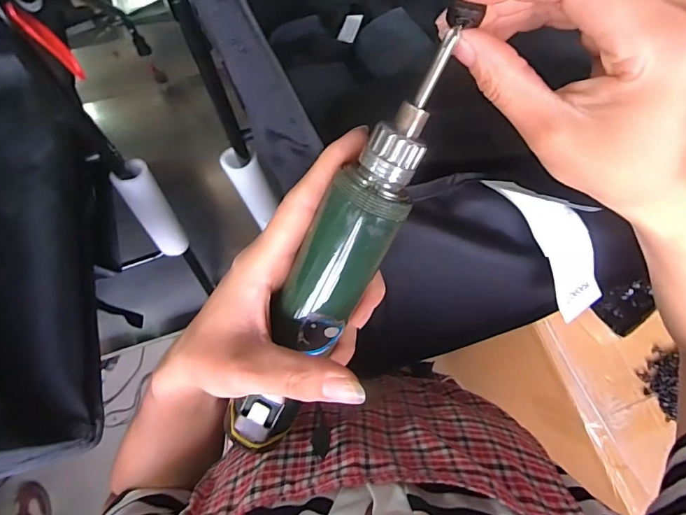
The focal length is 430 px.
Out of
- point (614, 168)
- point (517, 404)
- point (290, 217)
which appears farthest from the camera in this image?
point (517, 404)

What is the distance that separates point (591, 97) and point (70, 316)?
428mm

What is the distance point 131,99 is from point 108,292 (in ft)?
1.563

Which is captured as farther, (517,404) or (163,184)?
(163,184)

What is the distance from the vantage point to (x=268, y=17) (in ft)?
1.553

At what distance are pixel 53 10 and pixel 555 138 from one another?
0.570m

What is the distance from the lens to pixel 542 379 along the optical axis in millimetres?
671

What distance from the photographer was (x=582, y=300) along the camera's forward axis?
31.0 centimetres

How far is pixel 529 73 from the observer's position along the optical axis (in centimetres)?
17.3

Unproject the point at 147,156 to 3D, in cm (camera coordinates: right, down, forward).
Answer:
(-42.5, -22.0, 93.3)

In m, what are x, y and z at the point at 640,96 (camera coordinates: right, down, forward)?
(0.102, -0.055, 0.148)

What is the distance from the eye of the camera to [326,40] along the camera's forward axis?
472 millimetres

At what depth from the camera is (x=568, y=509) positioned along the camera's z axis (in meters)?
0.247

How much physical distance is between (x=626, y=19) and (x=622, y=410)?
0.642 meters

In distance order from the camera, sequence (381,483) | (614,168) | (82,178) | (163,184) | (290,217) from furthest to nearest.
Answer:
1. (163,184)
2. (82,178)
3. (381,483)
4. (290,217)
5. (614,168)

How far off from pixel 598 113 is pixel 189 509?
0.298 m

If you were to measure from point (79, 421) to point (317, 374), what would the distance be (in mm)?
280

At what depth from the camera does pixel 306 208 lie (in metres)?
0.210

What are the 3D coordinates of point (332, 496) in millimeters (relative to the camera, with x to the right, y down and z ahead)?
(-6, 136, 244)

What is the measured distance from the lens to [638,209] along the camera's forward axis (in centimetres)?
19.4

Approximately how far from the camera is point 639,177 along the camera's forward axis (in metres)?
0.178

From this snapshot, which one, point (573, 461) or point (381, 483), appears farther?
point (573, 461)

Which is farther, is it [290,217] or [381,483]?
[381,483]
